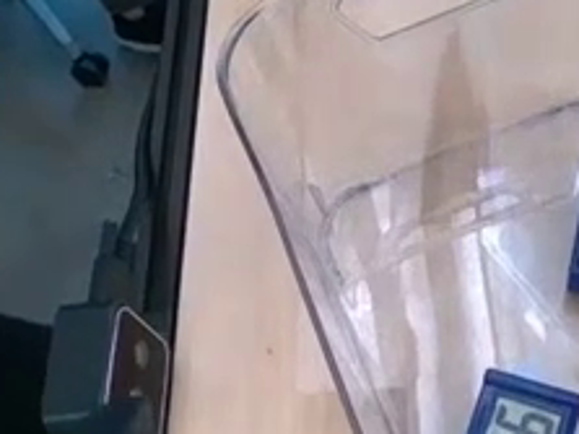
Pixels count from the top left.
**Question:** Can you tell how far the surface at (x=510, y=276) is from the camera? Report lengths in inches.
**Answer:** around 13.0in

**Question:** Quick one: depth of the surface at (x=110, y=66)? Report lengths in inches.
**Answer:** around 64.1in

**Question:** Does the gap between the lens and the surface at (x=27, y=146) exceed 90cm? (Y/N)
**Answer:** Y

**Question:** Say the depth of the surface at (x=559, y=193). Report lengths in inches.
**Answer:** around 13.6in

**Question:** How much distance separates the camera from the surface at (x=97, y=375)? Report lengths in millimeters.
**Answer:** around 286mm

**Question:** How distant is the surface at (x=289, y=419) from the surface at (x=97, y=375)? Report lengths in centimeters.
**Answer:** around 7.8cm

